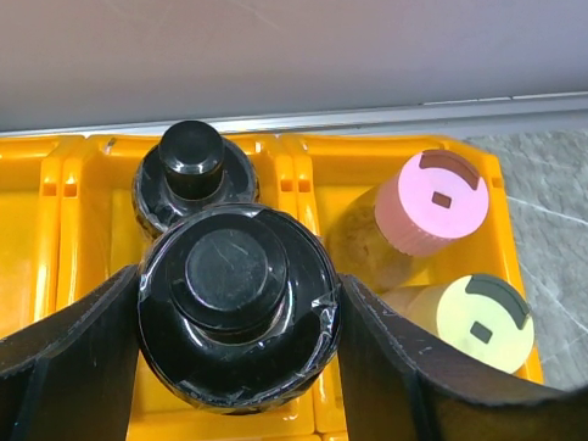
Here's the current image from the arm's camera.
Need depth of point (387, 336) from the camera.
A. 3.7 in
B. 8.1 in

A

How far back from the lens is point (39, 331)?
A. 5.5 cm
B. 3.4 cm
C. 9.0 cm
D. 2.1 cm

C

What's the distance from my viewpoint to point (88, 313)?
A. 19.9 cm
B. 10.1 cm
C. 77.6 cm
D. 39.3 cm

B

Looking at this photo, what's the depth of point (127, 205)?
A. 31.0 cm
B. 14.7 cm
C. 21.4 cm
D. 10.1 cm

A

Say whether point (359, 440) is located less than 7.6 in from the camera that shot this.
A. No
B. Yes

B

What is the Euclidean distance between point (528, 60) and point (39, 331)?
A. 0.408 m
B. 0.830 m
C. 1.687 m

A

